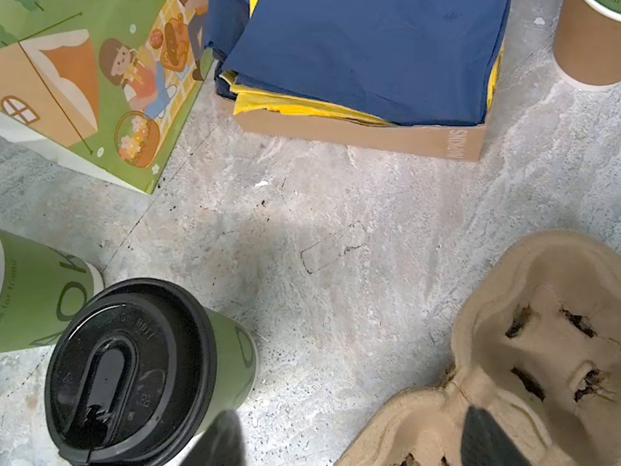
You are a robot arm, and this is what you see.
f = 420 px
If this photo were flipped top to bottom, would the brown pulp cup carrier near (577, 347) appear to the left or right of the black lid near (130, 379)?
Right.
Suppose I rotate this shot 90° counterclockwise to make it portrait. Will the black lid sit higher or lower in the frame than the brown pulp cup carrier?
Lower.
